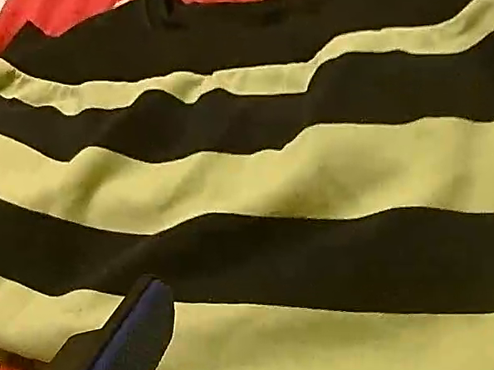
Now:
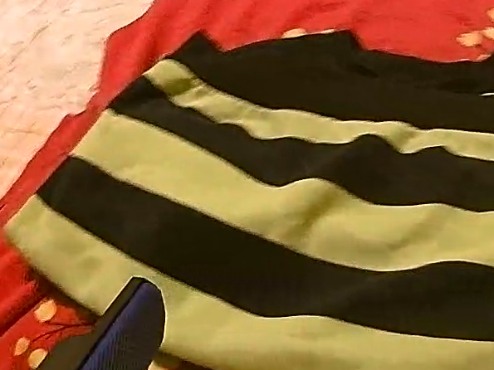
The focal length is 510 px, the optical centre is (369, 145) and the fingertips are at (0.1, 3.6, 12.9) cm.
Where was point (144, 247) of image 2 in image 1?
out of view
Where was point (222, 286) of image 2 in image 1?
[22, 271]
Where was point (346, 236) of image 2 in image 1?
[121, 201]
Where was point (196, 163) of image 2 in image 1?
[3, 153]
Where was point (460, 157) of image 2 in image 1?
[237, 96]
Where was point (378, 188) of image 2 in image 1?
[159, 146]
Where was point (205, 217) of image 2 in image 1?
[6, 204]
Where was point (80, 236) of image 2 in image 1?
out of view
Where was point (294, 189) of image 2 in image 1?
[76, 161]
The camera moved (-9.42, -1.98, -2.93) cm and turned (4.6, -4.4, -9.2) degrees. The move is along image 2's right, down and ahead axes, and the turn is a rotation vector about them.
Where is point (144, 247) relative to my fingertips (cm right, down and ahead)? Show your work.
In image 1: out of view, so can't triangulate
Depth ≈ 26.0 cm
Right of the camera ≈ -12.5 cm
Down from the camera ≈ 5.7 cm
Offset = (right, down, depth) - fingertips = (-12.5, 5.7, 26.0) - (0.1, 3.6, 12.9) = (-12.6, 2.1, 13.1) cm
Between the fingers? no
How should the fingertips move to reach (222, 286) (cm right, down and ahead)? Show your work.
In image 1: (22, 271)
Lens distortion: too large to triangulate
Depth ≈ 24.7 cm
Right of the camera ≈ -7.6 cm
Down from the camera ≈ 7.3 cm
Offset = (right, down, depth) - fingertips = (-7.6, 7.3, 24.7) - (0.1, 3.6, 12.9) = (-7.7, 3.7, 11.8) cm
Between the fingers? no
